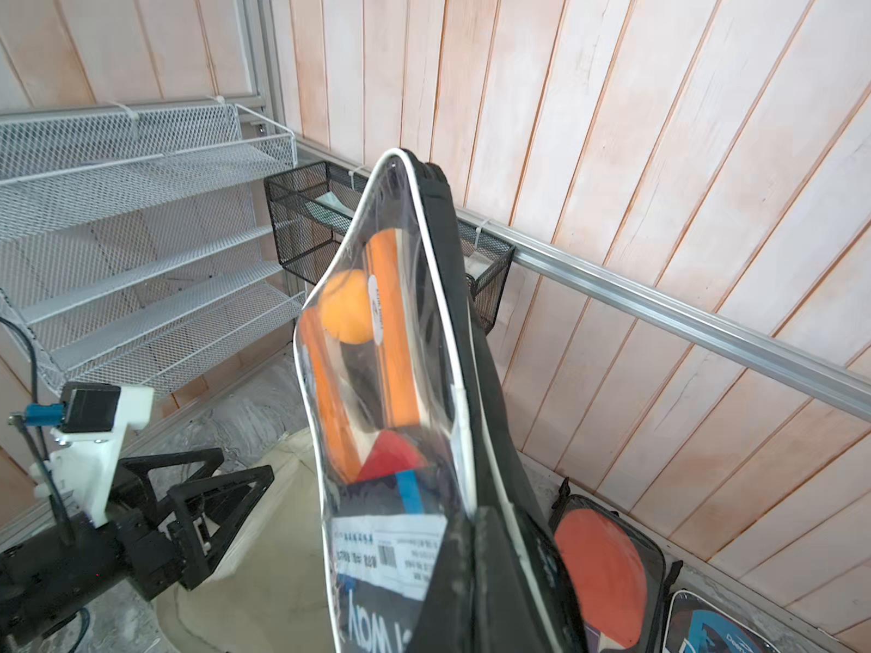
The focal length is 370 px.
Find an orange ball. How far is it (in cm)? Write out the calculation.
Location: (350, 332)
Edges: (340, 271), (348, 343)
Size in the image = √((348 - 340)² + (343 - 271)²) = 72 px
Physical size ≈ 3.2 cm
Depth = focal length × physical size / size in the image = 370 × 3.2 / 72 = 16.4 cm
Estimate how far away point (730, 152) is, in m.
0.36
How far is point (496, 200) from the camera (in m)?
0.52
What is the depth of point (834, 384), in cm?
39.6
